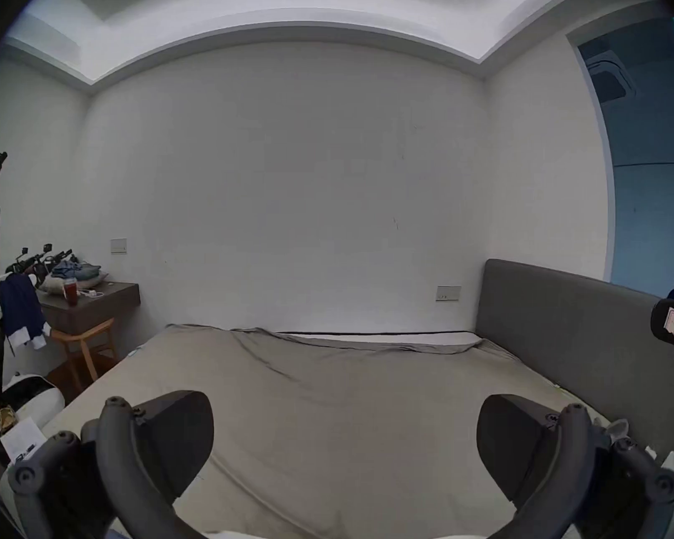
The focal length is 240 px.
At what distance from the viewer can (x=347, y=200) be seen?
1.258m

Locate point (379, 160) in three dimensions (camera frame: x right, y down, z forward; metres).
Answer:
(0.232, -0.613, 1.234)

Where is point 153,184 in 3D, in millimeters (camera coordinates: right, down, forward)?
(-1152, -544, 1145)

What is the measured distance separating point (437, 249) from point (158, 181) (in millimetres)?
1777

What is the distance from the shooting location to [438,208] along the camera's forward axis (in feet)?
4.230

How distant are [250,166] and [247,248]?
1.508 feet

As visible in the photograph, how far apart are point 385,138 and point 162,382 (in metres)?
1.613

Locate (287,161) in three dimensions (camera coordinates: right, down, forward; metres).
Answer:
(-0.274, -0.593, 1.206)

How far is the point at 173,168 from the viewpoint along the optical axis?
1.146 metres

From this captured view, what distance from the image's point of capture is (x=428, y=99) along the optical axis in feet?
3.855

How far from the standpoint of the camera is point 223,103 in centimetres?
111.5

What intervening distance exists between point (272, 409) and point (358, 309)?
0.789 m

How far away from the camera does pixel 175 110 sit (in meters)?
1.079

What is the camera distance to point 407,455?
490 mm

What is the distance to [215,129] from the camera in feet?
3.735

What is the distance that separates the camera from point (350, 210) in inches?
49.90

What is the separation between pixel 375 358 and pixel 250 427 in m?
0.671

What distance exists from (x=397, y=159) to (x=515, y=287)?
98.3 centimetres
